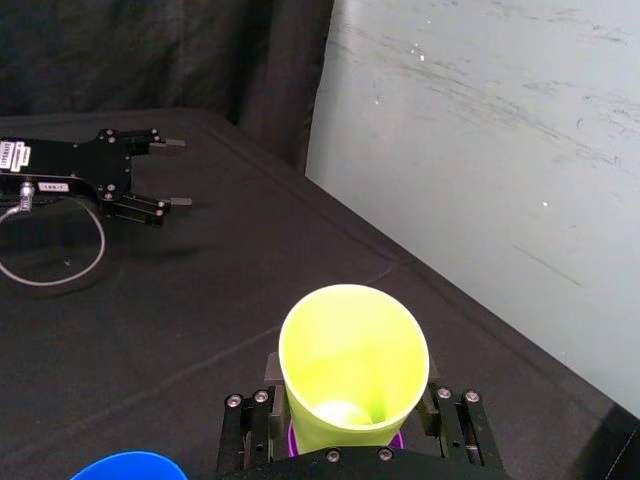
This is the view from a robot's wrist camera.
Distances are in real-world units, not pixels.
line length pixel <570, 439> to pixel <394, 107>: 653 millimetres.
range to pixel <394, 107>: 801 millimetres.
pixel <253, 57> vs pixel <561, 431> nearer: Pixel <561, 431>.
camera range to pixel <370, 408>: 193 millimetres.
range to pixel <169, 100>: 764 millimetres.
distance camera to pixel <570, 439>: 330 millimetres.
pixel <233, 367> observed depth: 332 millimetres.
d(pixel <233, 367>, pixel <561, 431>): 286 millimetres.
